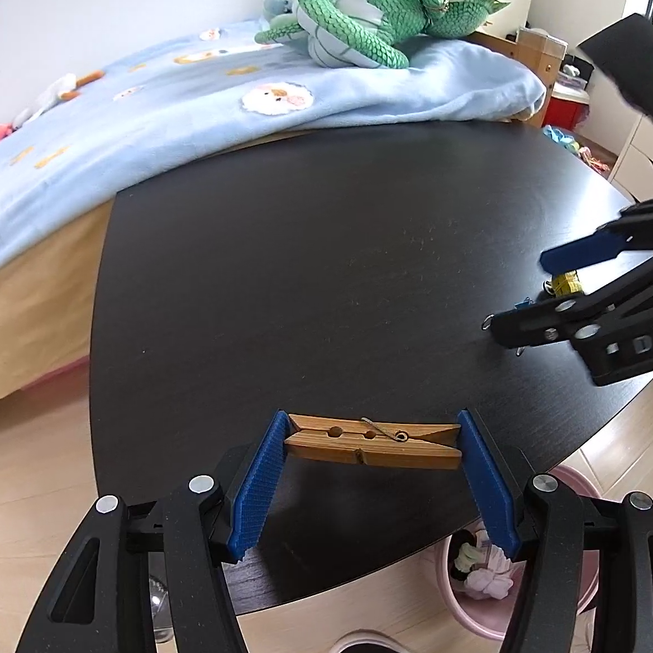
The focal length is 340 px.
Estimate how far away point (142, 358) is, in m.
0.176
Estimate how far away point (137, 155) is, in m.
0.272
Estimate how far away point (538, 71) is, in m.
0.386
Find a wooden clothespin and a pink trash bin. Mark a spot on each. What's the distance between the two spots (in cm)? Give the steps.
Wooden clothespin: pixel (364, 441), depth: about 10.9 cm
Pink trash bin: pixel (485, 617), depth: about 29.8 cm
Difference in the image plane: about 34.6 cm
Depth difference = 29.8 - 10.9 = 18.9 cm
Straight-line distance = sqrt(difference in the image plane^2 + depth difference^2) = sqrt(34.6^2 + 18.9^2) = 39.4 cm
